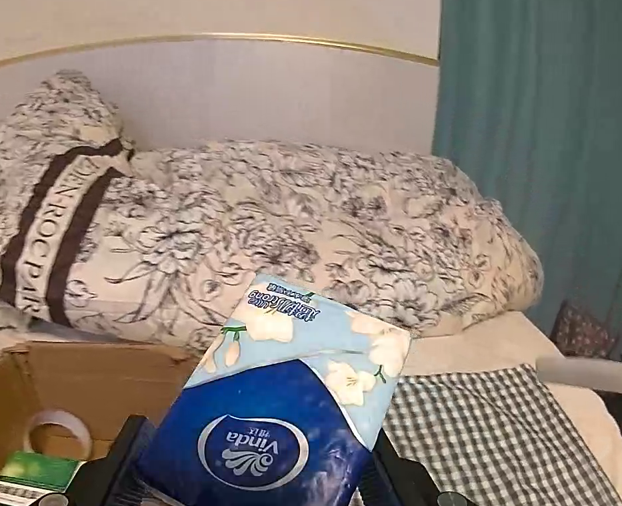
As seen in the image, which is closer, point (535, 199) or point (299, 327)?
point (299, 327)

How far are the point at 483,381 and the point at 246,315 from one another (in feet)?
1.979

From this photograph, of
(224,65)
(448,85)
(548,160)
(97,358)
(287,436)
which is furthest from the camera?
(548,160)

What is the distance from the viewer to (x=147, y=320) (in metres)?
0.570

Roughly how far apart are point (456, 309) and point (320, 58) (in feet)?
2.919

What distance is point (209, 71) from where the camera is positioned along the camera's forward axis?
3.882ft

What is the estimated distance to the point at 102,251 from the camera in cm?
56.6

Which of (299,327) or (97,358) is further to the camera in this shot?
(97,358)

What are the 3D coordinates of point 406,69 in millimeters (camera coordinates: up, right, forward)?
(610, 327, 1241)

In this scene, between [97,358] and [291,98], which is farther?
[291,98]

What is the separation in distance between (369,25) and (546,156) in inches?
33.35

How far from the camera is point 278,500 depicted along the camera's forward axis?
7.7cm

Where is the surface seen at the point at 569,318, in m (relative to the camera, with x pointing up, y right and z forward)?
(-0.263, 1.306, 1.750)

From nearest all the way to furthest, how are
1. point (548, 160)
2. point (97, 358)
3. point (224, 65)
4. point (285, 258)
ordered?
point (97, 358) < point (285, 258) < point (224, 65) < point (548, 160)

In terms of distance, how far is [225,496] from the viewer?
0.077 meters

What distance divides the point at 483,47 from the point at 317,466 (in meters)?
1.555

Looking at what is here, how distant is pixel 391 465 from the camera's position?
0.282 ft

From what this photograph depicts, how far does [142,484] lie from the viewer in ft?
0.266

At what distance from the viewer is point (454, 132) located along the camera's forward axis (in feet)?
4.525

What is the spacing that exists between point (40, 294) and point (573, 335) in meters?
2.106

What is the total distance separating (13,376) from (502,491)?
0.596 m

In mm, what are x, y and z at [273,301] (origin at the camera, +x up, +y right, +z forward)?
(-14, -11, 116)

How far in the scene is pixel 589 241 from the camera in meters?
1.623
